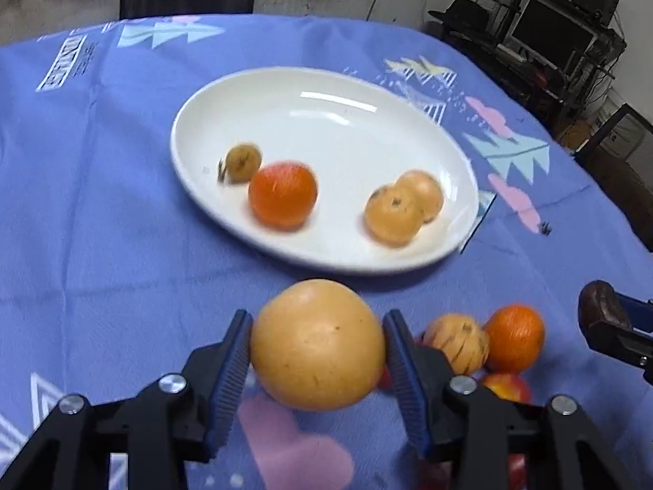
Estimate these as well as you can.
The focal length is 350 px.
Question: Suppose a depth sensor read the pale yellow round fruit near (315, 338) as exactly as far away as the tangerine near (283, 190), and the reading for the tangerine near (283, 190) was accurate. Was the reading for the pale yellow round fruit near (315, 338) too high or too low?
Answer: Too high

Question: Would a camera move just long enough to touch the tangerine near (283, 190) be too short to touch the pale yellow round fruit near (315, 338)?
Answer: No

Question: If you crop this photo a little at a time from the bottom edge, which of the tangerine near (283, 190) or the pale yellow round fruit near (315, 338) gets cut off first?
Answer: The pale yellow round fruit

Question: Scanning the photo from top to bottom, which of the pale yellow round fruit near (315, 338) or the tangerine near (283, 190) would you reach last?
Answer: The pale yellow round fruit

